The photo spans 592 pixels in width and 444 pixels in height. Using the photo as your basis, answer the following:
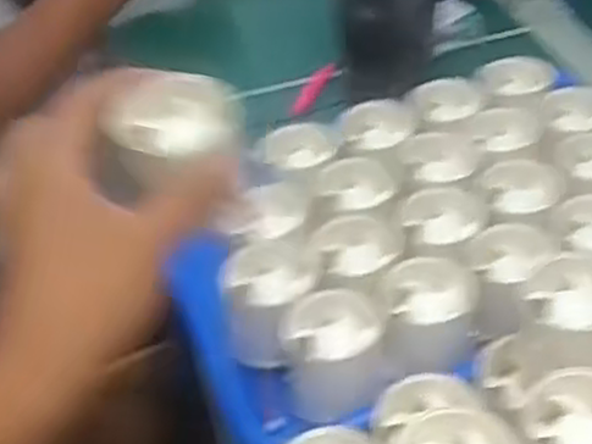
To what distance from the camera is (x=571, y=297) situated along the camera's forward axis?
437 millimetres

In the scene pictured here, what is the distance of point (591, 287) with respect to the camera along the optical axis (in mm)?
443

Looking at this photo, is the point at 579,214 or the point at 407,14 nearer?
the point at 579,214

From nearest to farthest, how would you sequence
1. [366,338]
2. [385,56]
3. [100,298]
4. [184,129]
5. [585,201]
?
[100,298] < [184,129] < [366,338] < [585,201] < [385,56]

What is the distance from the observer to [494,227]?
53.2cm

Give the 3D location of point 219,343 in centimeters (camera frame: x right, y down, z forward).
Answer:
(-4.3, 6.8, 53.0)

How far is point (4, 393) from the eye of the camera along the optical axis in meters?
0.34

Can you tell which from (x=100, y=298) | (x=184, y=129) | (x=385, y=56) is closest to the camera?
(x=100, y=298)

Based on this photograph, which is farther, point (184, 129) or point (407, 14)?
point (407, 14)

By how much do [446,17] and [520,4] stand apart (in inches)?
3.16

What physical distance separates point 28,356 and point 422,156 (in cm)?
33.4

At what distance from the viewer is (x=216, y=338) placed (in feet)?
1.74

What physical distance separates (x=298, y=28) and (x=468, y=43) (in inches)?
7.60

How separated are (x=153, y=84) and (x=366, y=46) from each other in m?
0.30

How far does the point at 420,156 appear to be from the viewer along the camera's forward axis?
1.998ft

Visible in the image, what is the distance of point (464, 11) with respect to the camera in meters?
0.81

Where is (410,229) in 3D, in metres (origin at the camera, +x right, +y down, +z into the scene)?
(0.071, 0.005, 0.565)

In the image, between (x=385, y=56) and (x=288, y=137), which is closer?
(x=288, y=137)

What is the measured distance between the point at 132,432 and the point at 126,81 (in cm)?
83.6

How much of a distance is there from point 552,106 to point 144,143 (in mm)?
322

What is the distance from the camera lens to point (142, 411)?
1.18 meters

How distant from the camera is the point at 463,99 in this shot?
65.0 cm

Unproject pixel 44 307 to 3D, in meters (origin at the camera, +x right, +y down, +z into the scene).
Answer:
(-0.090, 0.031, 0.346)
